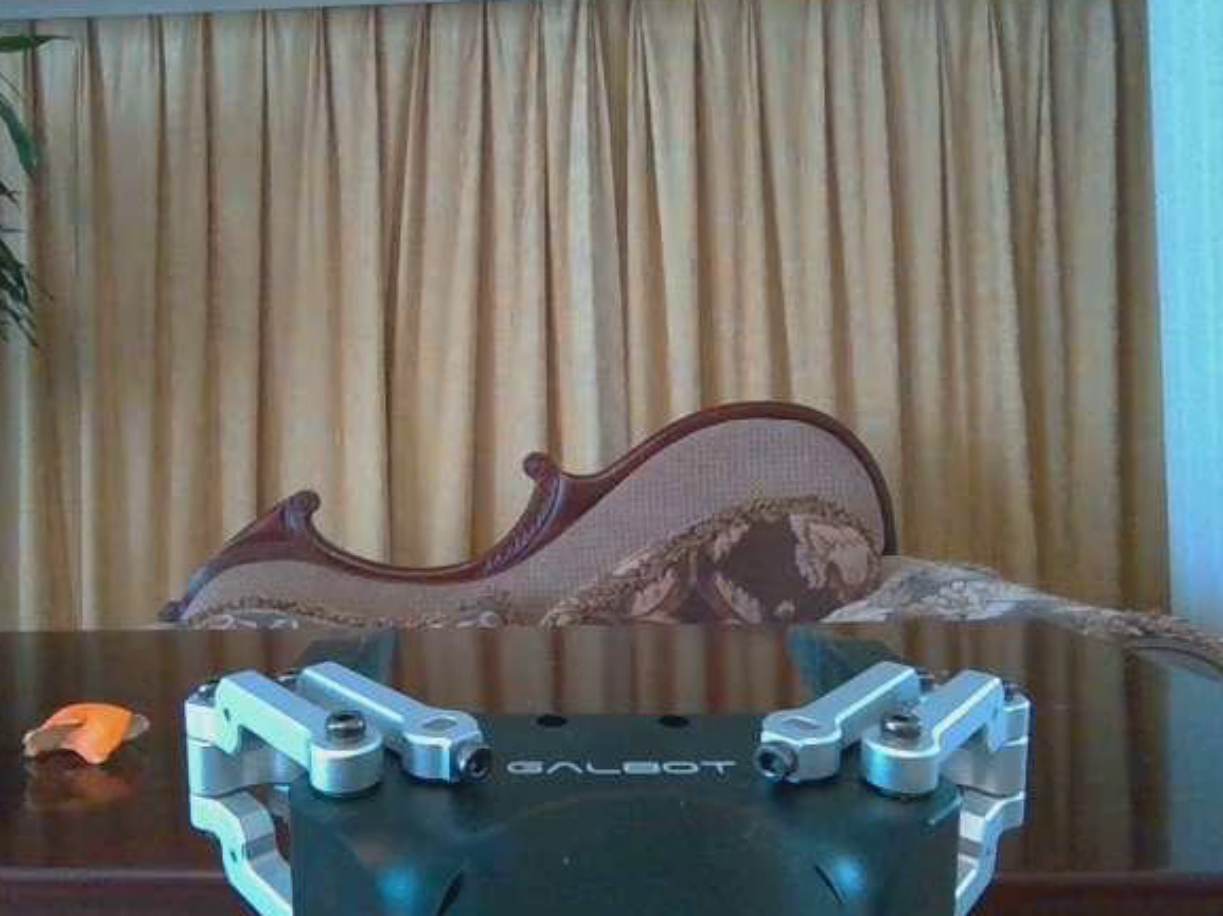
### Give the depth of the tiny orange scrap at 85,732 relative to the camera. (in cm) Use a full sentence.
In this image, the depth of the tiny orange scrap at 85,732 is roughly 43.7 cm.

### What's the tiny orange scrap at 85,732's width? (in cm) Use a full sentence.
The tiny orange scrap at 85,732 is approximately 3.2 cm in width.

